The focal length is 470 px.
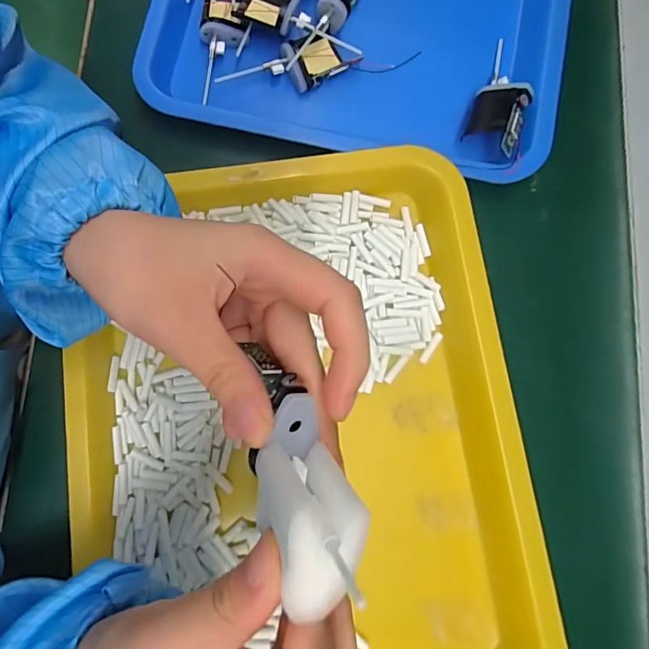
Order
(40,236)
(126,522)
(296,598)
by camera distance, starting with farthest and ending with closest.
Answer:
(126,522) > (40,236) > (296,598)

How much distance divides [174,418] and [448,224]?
218 mm

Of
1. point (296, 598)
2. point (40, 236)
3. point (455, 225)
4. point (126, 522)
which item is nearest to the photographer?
point (296, 598)

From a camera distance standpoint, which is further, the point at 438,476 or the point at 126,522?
the point at 438,476

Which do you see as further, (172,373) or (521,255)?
(521,255)

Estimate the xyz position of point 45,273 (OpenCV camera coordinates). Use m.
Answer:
(-0.115, -0.021, 0.179)

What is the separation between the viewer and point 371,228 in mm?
323

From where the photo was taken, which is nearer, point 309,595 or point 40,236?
point 309,595

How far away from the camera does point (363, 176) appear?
310 millimetres

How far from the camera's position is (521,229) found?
351 mm

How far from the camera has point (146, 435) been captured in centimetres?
29.9

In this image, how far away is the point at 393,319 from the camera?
0.32m

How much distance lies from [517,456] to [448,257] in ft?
0.42

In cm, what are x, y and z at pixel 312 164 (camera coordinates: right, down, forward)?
(-0.8, -10.6, 29.8)

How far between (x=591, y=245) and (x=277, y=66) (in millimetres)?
245

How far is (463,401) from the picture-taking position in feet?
1.10

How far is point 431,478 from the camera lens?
0.33 m

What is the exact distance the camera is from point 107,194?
18.1cm

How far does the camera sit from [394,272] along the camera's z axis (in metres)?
0.33

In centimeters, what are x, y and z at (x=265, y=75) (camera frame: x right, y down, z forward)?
(-4.1, -17.9, 31.2)

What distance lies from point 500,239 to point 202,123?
0.22 metres

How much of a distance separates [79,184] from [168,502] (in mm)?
206
